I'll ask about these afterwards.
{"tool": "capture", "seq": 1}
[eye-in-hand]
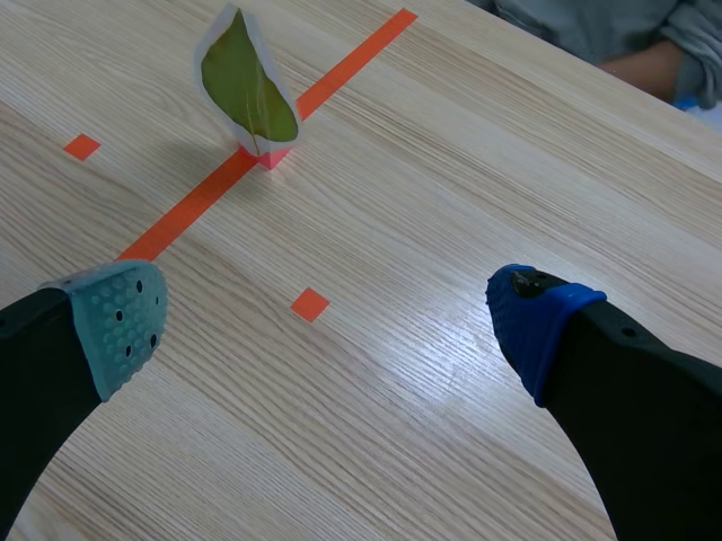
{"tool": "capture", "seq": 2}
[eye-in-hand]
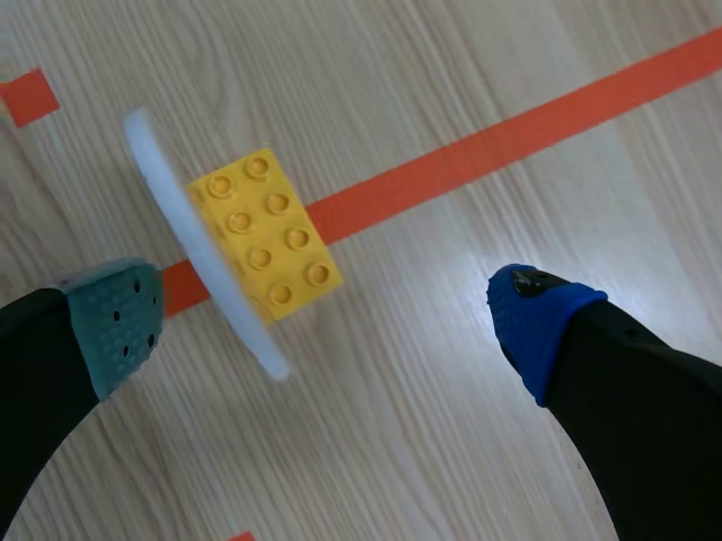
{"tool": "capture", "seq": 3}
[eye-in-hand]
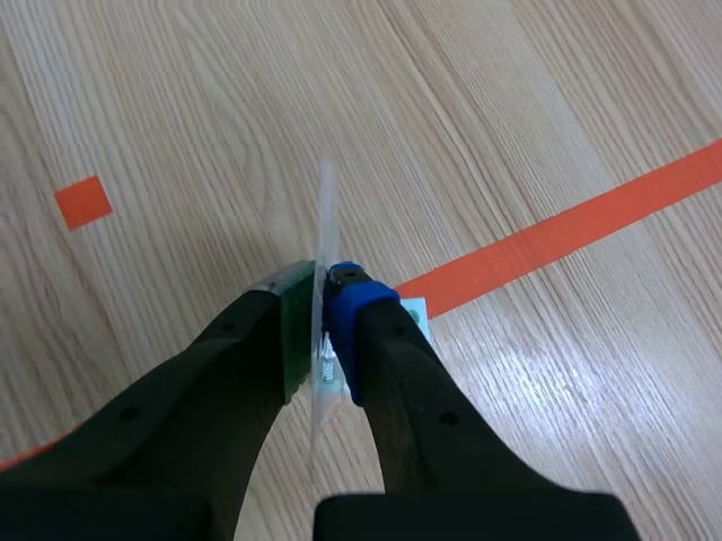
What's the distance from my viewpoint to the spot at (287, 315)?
0.11m

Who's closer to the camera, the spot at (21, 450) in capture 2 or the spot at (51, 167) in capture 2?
The spot at (21, 450) in capture 2

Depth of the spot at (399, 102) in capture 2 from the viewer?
0.21m

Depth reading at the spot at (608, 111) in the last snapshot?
0.24m

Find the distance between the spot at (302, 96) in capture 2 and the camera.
0.20m

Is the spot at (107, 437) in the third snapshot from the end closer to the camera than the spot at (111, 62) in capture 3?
No

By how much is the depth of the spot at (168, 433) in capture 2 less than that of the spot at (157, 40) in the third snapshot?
0.03m

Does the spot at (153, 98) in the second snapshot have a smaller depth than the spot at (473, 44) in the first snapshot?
Yes

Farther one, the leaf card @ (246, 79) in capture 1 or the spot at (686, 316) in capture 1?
The spot at (686, 316) in capture 1

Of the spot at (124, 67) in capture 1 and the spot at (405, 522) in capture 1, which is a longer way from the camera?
The spot at (124, 67) in capture 1

